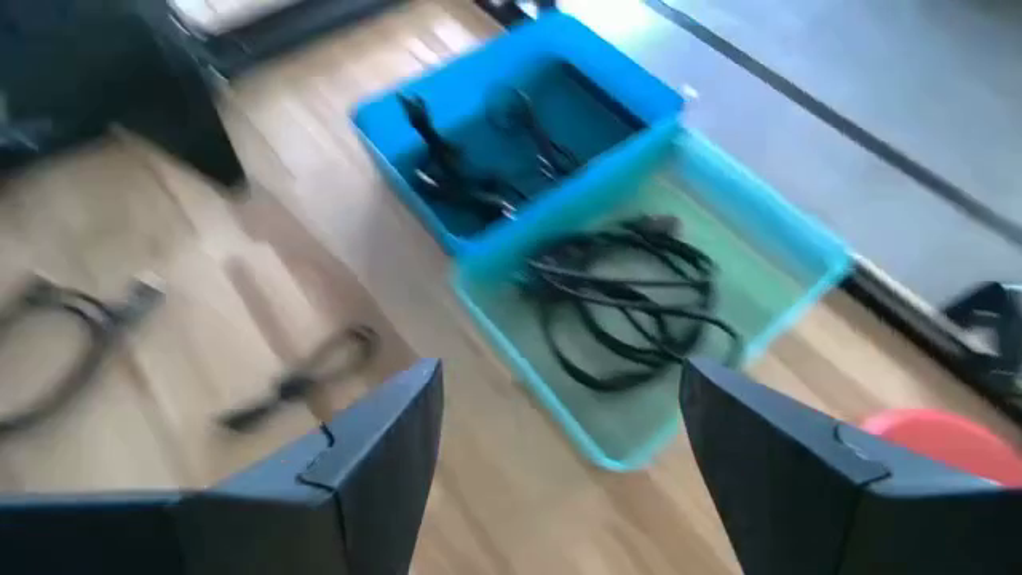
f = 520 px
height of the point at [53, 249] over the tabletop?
0 millimetres.
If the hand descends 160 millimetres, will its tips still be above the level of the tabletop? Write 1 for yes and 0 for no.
1.
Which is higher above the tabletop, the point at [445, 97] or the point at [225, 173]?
The point at [225, 173].
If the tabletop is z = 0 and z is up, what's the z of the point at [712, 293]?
16 millimetres.
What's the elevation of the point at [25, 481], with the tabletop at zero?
0 millimetres.
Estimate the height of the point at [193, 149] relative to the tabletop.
204 millimetres.
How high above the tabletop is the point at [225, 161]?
190 millimetres.
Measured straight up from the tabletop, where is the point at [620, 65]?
56 millimetres.
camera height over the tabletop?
395 millimetres.
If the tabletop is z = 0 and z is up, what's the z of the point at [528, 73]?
16 millimetres.
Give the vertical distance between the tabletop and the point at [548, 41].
40 millimetres.
